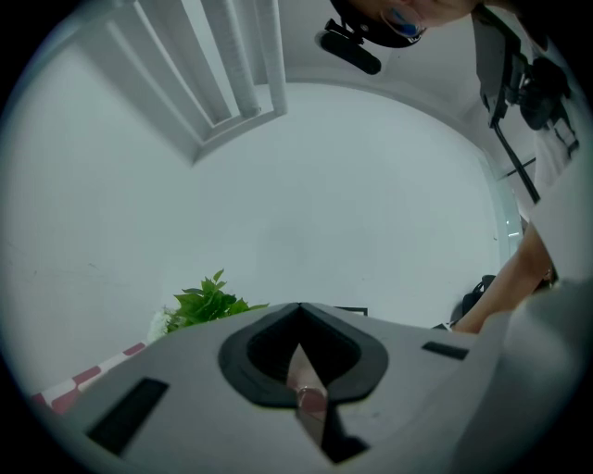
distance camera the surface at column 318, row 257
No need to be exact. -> Looks like 539 millimetres.
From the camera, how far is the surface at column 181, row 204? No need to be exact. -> Close to 609 millimetres.
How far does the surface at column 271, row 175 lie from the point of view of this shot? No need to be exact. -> The camera is 592 millimetres from the surface at column 271, row 175.
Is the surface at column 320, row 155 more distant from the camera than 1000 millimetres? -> No.
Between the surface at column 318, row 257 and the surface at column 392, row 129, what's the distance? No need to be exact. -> About 830 millimetres.
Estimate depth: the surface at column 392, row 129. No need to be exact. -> The depth is 591 millimetres.
